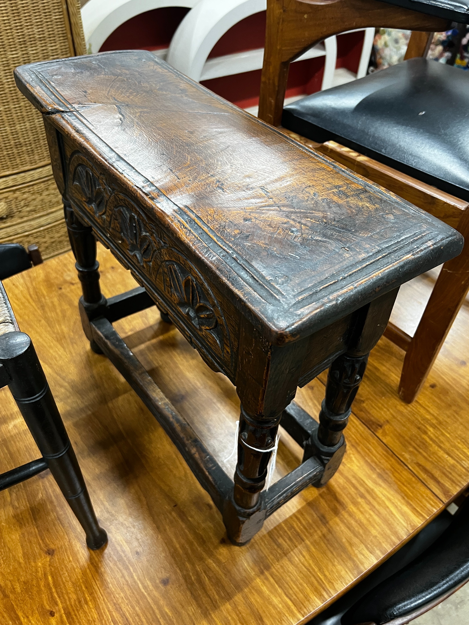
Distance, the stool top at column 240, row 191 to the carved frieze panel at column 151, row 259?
13.7 cm.
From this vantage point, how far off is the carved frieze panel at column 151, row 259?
84.6 cm.
